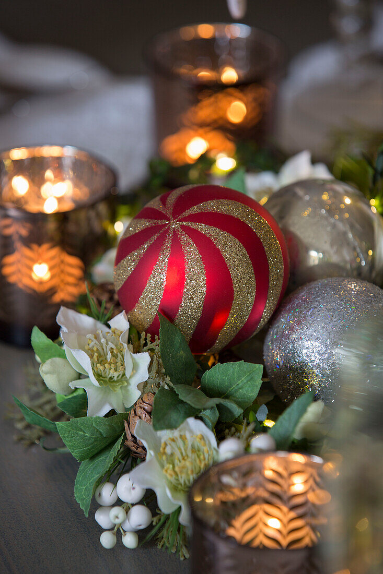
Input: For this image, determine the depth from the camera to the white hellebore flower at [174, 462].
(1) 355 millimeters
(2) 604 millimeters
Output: 1
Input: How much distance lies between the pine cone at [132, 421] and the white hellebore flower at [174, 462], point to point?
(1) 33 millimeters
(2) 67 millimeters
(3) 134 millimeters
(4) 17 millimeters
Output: 1
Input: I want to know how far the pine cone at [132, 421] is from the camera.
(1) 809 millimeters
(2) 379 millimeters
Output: 2
